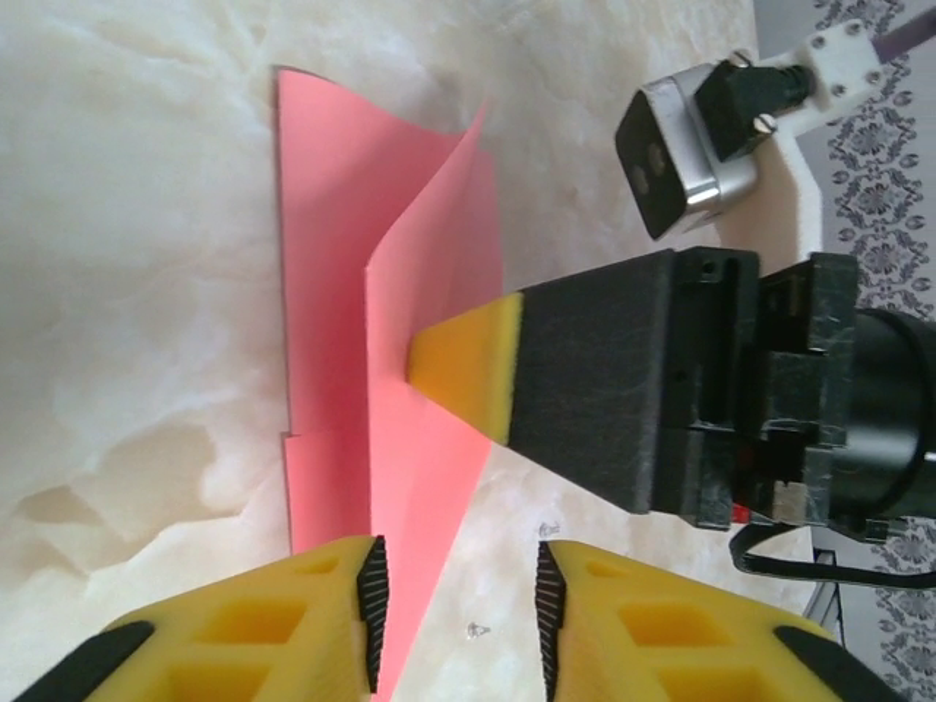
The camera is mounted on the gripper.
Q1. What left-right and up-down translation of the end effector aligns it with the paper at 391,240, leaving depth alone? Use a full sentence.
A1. The gripper is lined up with the paper at 391,240 once it moves 0.022 meters to the left and 0.026 meters up.

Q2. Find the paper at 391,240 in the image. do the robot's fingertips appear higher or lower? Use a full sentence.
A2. The robot's fingertips are lower in the image.

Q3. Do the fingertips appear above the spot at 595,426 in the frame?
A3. No.

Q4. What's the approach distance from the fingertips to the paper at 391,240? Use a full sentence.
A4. Counting only the direction the gripper points, the paper at 391,240 is ahead of the jaw tips by 0.105 meters.

